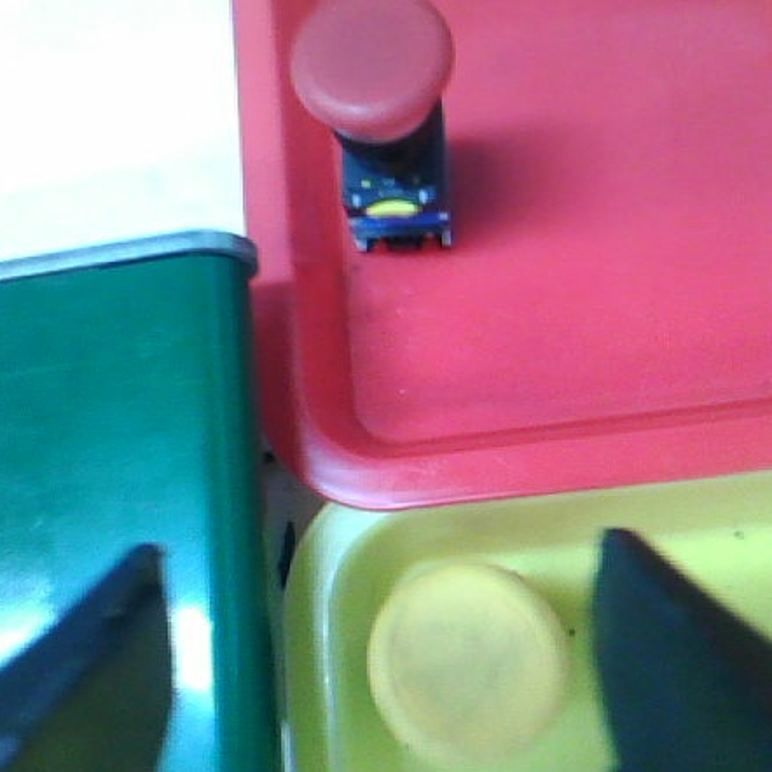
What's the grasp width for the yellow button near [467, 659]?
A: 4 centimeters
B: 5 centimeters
A
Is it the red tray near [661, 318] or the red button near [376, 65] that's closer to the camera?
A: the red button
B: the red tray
A
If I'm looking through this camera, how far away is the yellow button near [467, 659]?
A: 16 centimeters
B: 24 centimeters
A
